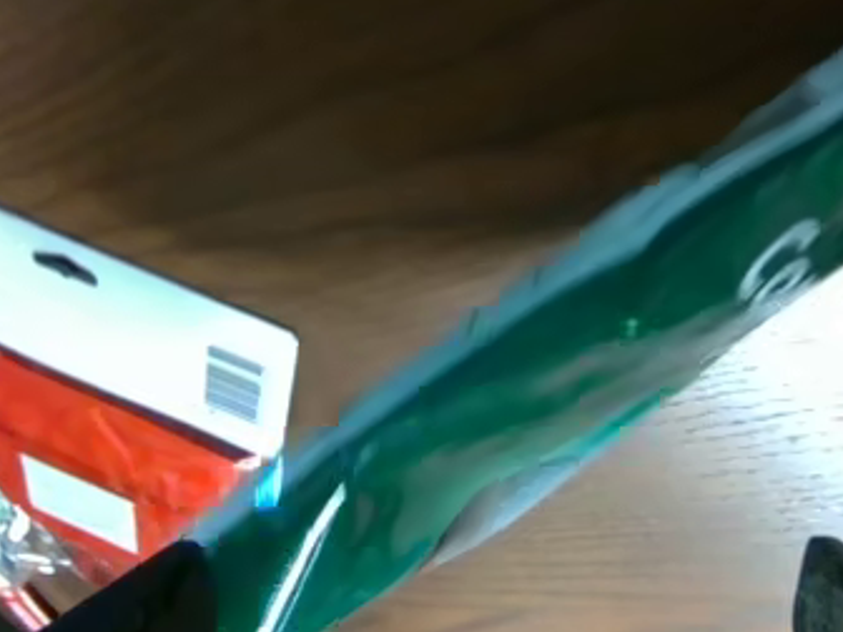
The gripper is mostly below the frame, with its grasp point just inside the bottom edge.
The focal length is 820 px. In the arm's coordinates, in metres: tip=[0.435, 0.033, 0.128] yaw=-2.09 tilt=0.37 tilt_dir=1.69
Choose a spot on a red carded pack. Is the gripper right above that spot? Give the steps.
Red carded pack: pixel (76, 417)
Where the gripper would land: (664, 129)
Error right in the image ~ -0.232 m
Error up in the image ~ -0.162 m
Image right, in the arm's axes = (cos(yaw), sin(yaw)) = (cos(-2.09), sin(-2.09)) = (-0.496, -0.868)
Image up, in the arm's axes = (-sin(yaw), cos(yaw)) = (0.868, -0.496)
Move = error right * image right + error up * image up = -0.232 * (-0.496, -0.868) + (-0.162) * (0.868, -0.496) = (-0.026, 0.282) m
New position = tip + move = (0.435, 0.033) + (-0.026, 0.282) = (0.409, 0.315) m
Length of the move = sqrt((-0.026)**2 + 0.282**2) = 0.283 m
Lined up (within 0.02 m)? 0.283 >= 0.02, so no
